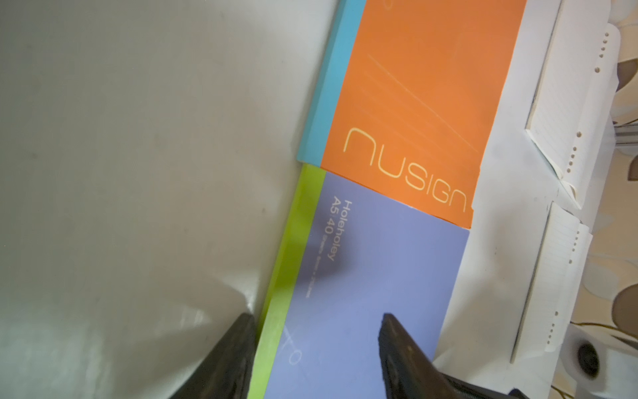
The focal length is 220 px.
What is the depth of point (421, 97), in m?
0.13
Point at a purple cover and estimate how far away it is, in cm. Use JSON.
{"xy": [382, 261], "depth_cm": 13.4}
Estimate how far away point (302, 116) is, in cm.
9.6
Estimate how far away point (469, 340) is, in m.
0.22
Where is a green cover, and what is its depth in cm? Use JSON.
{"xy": [311, 178], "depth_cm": 9.9}
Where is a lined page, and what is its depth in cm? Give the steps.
Location: (552, 287)
Edge pixels: (536, 355), (573, 215)
Size in the image = √((573 − 536)² + (355 − 215)²) = 145 px
Actual size ≈ 21.6 cm
Depth = focal length × actual size / size in the image = 220 × 21.6 / 145 = 32.8 cm
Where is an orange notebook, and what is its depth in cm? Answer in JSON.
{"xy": [415, 67], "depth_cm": 12.0}
